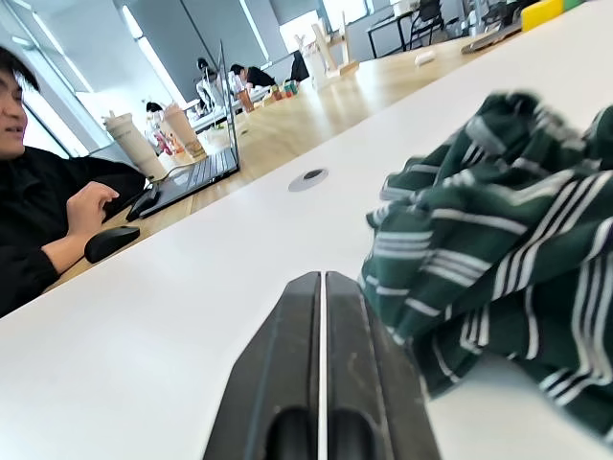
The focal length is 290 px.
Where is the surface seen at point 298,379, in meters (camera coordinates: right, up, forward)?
(-0.003, -0.025, 0.057)

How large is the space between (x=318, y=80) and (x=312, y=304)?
1.17 m

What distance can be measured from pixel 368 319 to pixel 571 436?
0.271ft

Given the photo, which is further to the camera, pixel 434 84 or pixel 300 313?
pixel 434 84

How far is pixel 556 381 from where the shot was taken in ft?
0.32

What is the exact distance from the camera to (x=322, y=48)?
44.20 inches

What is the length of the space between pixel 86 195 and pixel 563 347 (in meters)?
0.79

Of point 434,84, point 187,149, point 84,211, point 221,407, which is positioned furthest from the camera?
point 187,149

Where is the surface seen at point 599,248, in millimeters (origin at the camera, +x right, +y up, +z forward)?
(83, 1, 83)

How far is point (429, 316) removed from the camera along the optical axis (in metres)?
0.11

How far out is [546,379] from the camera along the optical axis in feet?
0.33

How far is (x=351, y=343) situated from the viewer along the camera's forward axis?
6.2 centimetres

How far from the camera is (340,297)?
2.90 inches

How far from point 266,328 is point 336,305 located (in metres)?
0.02

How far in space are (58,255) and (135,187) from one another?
0.30 m

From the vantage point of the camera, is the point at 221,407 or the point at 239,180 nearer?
the point at 221,407

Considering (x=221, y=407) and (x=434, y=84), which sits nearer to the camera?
(x=221, y=407)

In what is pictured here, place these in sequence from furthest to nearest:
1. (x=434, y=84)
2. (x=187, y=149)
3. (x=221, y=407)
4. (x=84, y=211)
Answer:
(x=187, y=149)
(x=84, y=211)
(x=434, y=84)
(x=221, y=407)

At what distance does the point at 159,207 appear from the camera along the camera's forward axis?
0.56 meters

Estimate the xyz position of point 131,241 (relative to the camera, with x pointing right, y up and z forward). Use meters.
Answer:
(-0.305, 0.014, 0.488)

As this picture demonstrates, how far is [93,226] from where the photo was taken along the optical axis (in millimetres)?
593

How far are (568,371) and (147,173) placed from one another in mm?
901

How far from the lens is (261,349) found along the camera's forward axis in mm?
62
